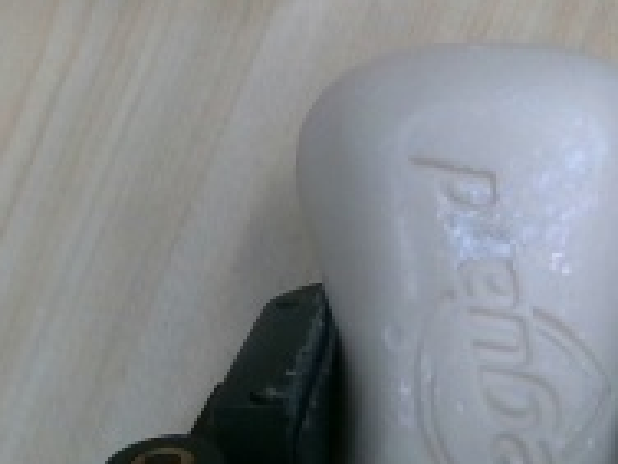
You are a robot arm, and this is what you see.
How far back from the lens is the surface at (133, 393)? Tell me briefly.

The depth is 13.1 cm.

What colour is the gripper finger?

Black or very dark

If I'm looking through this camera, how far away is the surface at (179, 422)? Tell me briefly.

The depth is 12.8 cm.

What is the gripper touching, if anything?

It seems to be a bar of soap

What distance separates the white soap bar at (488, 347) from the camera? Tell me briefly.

Somewhere near 7.0 cm.

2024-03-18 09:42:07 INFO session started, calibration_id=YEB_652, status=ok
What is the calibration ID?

YEB_652

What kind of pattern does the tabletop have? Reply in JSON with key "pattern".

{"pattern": "wood grain"}

